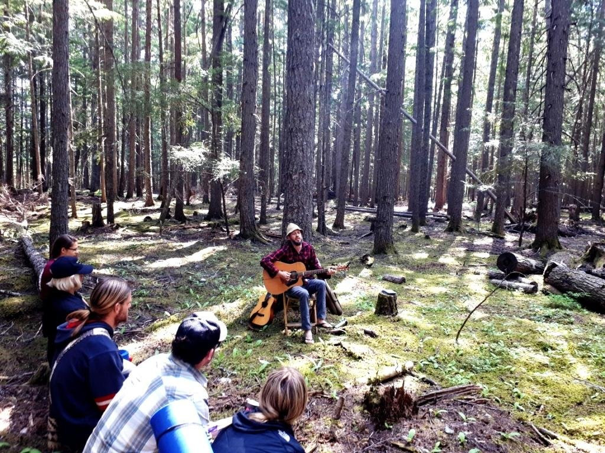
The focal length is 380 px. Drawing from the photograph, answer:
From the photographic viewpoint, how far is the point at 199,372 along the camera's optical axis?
2.03 metres

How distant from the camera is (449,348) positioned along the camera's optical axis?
516 centimetres

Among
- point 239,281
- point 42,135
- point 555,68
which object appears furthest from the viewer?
point 42,135

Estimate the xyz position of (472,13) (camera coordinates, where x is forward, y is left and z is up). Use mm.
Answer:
(15102, -6728, 8430)

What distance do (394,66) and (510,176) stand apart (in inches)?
254

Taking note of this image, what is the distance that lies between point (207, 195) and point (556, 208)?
62.4 ft

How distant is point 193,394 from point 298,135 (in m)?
5.63

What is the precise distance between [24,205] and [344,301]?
1165 centimetres

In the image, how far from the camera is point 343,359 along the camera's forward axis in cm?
480

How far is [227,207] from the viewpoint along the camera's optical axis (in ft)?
74.1

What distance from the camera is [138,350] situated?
16.4ft

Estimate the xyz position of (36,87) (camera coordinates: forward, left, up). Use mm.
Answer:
(24922, 17337, 9102)

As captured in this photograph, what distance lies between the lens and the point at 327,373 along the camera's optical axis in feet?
14.6

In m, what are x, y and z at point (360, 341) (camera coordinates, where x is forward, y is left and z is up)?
(5.35, -0.81, -1.61)

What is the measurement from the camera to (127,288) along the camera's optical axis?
2.78 meters

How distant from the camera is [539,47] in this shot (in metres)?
22.2

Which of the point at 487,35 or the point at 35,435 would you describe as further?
the point at 487,35

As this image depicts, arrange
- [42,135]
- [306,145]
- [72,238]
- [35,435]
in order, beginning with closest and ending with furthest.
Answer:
1. [35,435]
2. [72,238]
3. [306,145]
4. [42,135]

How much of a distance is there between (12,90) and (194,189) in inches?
623

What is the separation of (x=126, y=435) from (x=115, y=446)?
0.08 metres

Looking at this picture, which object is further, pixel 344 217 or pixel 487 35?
pixel 487 35

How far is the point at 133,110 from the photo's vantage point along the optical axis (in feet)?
43.2

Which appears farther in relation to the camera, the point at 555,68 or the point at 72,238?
the point at 555,68
